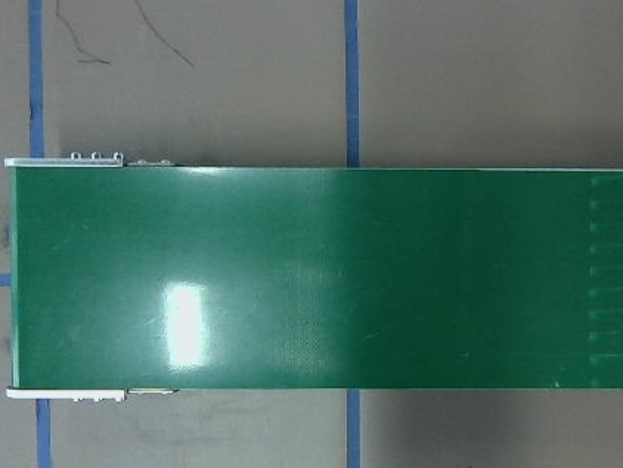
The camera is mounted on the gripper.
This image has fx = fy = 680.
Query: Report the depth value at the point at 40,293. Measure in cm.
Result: 47.6
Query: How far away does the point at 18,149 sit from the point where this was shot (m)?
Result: 0.548
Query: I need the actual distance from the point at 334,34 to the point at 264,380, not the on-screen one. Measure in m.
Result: 0.266
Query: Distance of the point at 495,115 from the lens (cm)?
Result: 52.3
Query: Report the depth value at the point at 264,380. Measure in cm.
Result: 46.6
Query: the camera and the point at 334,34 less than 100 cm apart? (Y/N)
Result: Y.
